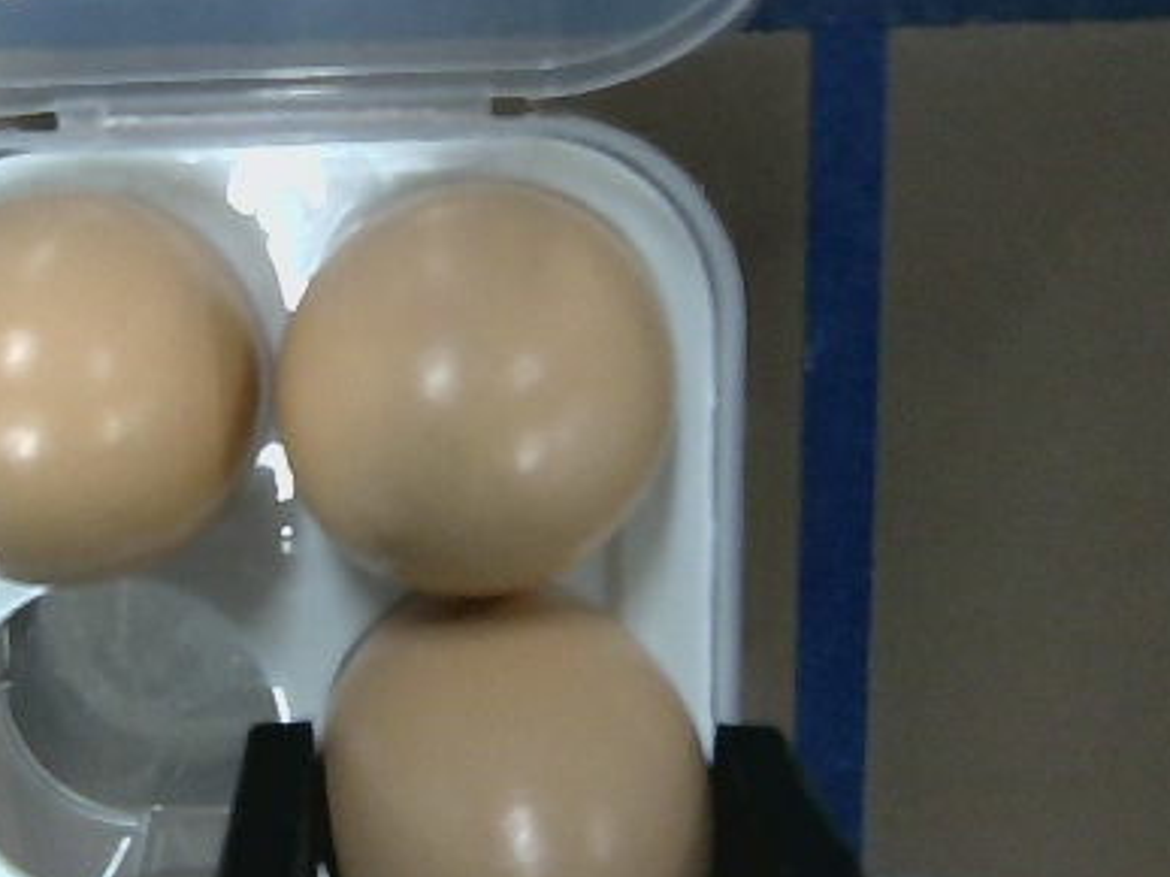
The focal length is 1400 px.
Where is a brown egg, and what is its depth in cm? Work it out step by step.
Position in the image: (521, 799)
Endpoints: (334, 837), (707, 806)
Size in pixels = sqrt((707 - 334)^2 + (837 - 806)^2) = 374 px
Real size: about 3.9 cm
Depth = focal length * real size / size in pixels = 1400 * 3.9 / 374 = 14.6 cm
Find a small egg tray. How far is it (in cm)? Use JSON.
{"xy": [55, 730], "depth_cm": 18.7}
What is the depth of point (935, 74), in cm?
18.0
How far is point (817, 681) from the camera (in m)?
0.192
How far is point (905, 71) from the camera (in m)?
0.180
